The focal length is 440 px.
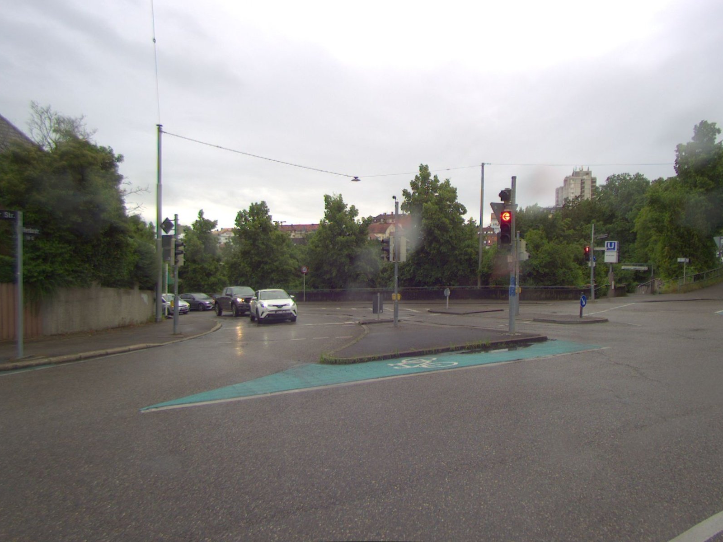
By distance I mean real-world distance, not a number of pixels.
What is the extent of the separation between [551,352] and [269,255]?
3817cm

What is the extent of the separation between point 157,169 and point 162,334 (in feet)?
32.9

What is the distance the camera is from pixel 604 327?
1281 cm

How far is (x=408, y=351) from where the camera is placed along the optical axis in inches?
356

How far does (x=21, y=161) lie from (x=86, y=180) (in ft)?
5.73

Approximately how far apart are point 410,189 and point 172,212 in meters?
23.4

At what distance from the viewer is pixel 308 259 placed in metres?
41.1

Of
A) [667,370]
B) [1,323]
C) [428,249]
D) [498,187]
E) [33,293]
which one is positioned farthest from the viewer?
[428,249]

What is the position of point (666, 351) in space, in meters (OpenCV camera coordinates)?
(6.15, 1.56, 8.79)

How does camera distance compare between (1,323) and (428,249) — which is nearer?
(1,323)

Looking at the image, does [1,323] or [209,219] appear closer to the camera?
[1,323]

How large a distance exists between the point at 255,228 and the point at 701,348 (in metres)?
39.4

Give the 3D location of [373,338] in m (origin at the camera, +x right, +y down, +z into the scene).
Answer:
(0.28, 1.56, 10.72)

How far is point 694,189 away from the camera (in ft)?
104

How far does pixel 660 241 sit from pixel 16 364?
37.1 meters

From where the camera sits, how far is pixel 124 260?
17266 millimetres

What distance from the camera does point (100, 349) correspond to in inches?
418

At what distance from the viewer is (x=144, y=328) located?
1594 centimetres

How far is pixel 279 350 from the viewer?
10.1 metres

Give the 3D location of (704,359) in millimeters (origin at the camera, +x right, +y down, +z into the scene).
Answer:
(6182, 1535, 7836)

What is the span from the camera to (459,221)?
34409 millimetres

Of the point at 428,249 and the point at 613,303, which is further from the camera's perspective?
the point at 428,249

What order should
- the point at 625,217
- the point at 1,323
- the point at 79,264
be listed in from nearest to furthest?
the point at 1,323 < the point at 79,264 < the point at 625,217
